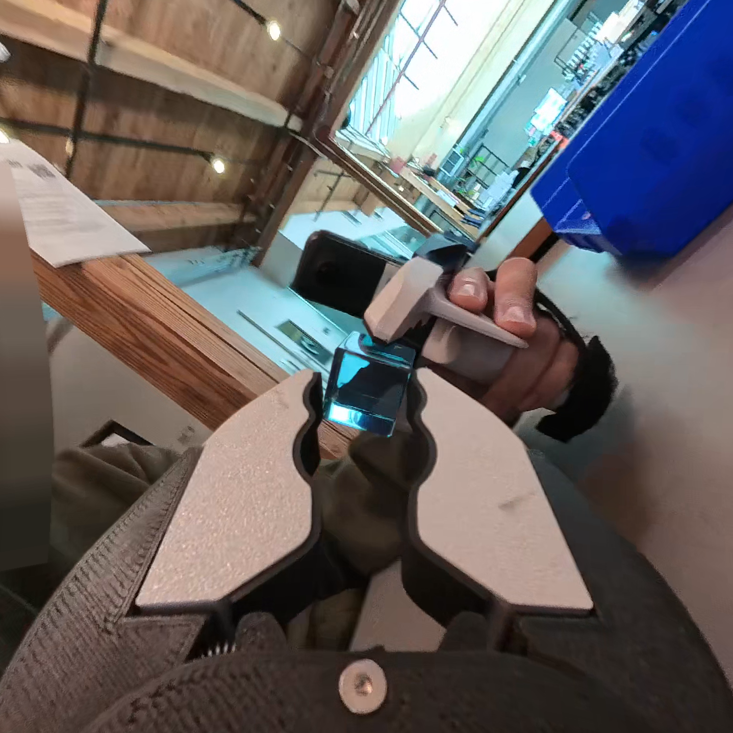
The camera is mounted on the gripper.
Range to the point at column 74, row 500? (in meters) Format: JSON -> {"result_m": 0.355}
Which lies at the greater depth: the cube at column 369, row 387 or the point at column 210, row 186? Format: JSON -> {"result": "point at column 210, row 186"}
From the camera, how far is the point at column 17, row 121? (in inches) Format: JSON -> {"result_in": 106.1}
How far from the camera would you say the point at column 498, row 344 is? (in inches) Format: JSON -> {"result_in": 8.2}
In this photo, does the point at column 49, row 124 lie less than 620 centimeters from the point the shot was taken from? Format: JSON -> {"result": true}
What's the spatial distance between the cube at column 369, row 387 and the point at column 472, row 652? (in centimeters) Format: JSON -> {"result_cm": 8.8}
